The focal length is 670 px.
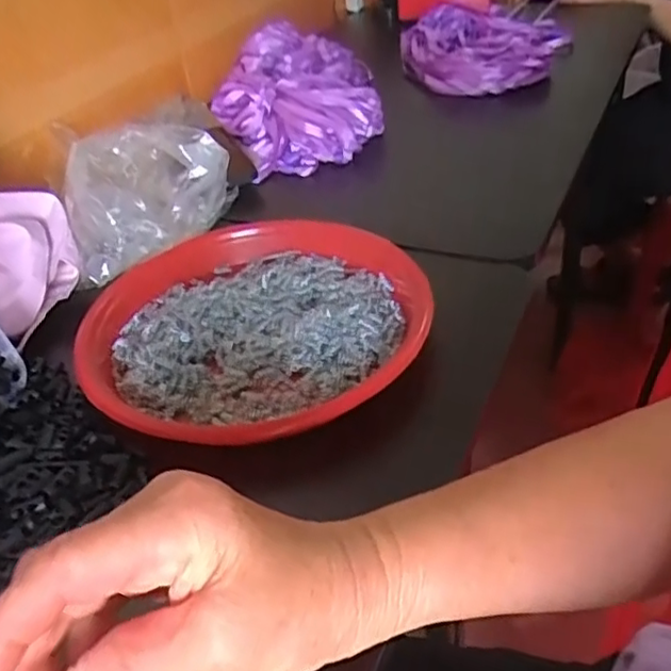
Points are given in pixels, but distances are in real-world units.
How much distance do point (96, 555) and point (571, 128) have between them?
0.91 m

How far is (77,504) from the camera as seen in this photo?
0.37 meters

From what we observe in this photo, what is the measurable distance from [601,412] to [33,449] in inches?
46.30

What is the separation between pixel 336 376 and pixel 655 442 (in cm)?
18.7

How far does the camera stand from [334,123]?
2.258ft

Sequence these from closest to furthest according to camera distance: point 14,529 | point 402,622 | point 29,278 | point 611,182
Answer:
point 402,622 → point 14,529 → point 29,278 → point 611,182

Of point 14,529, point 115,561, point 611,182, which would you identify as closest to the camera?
point 115,561

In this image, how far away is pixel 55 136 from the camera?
67.7 centimetres

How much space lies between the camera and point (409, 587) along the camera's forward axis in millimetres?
257

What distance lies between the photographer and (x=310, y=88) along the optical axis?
72.1 cm

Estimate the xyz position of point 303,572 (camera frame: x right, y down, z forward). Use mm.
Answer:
(-11, 81, 231)

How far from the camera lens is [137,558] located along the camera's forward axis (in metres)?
0.21

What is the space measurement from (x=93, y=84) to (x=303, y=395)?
0.52m

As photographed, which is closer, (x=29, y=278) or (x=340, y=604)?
(x=340, y=604)

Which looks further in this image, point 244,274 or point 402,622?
point 244,274

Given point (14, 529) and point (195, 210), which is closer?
point (14, 529)

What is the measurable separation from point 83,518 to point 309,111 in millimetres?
485

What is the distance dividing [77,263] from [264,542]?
0.35 m

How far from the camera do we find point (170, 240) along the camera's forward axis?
0.55 meters

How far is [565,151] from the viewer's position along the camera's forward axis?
96.8 cm

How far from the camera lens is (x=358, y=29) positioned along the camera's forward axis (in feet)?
3.58

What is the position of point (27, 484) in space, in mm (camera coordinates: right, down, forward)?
(-171, 83, 375)

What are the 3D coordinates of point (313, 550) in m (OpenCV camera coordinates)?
(-0.008, 0.077, 0.241)
